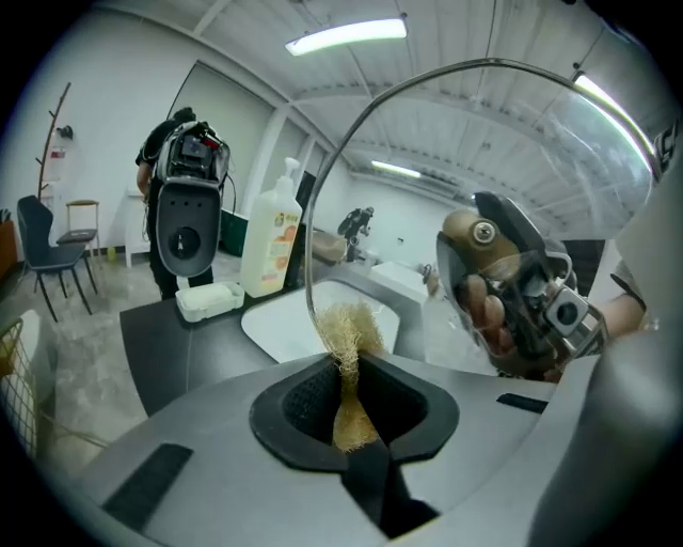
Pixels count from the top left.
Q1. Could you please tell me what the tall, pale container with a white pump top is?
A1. It is a pump bottle that looks like it holds liquid soap.

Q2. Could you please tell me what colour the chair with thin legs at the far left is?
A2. The chair at the far left is dark blue-grey.

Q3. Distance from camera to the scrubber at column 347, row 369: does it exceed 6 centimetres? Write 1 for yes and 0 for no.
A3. 1

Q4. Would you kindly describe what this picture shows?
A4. A fisheye view of a white-walled room shows a bristly tan scrubber and a clear, round, glass-like object close to the camera, with a pump bottle on a table, a hand holding a device on the right, and a person wearing equipment on their back in the background.

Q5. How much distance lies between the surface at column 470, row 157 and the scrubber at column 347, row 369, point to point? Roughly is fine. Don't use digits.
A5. three hundred seventy centimetres

